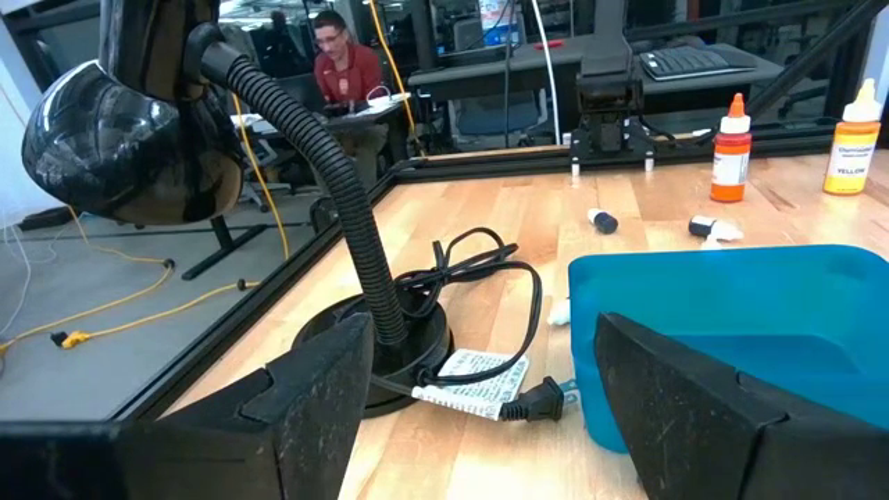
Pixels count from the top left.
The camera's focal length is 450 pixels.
The separation between the fingertips and the white tag at 479,397 measures 18.7cm.
